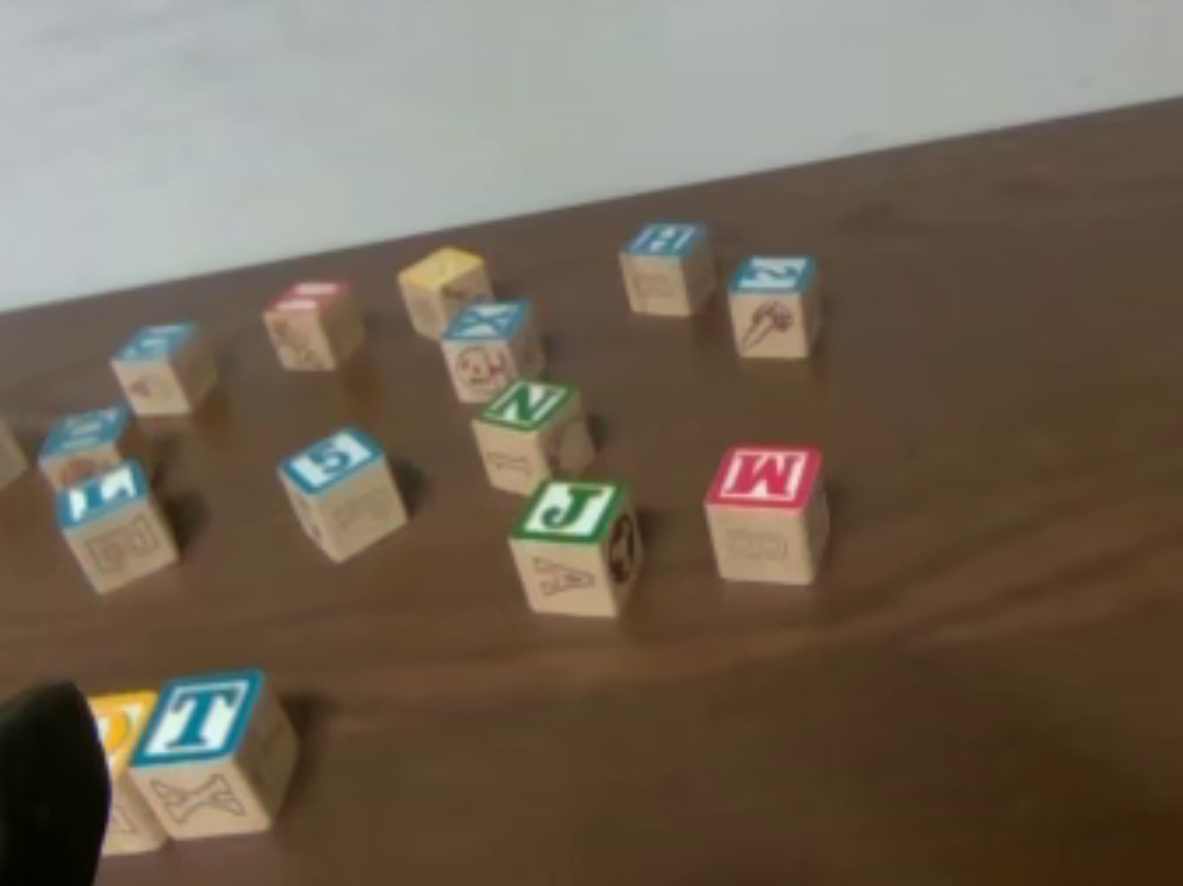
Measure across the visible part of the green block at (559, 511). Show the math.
True size ≈ 2.8 cm
Opposite edges: (526, 511), (617, 511)
Size in the image = 617 - 526 = 91 px
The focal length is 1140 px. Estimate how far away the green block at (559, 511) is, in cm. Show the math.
Distance = focal length × true size / size in the image = 1140 × 2.8 / 91 = 35.1 cm
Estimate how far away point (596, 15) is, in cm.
58.0
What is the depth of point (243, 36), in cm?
57.6
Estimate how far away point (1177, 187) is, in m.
0.512
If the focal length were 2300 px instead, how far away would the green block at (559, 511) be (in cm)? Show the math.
Distance = focal length × true size / size in the image = 2300 × 2.8 / 91 = 70.8 cm
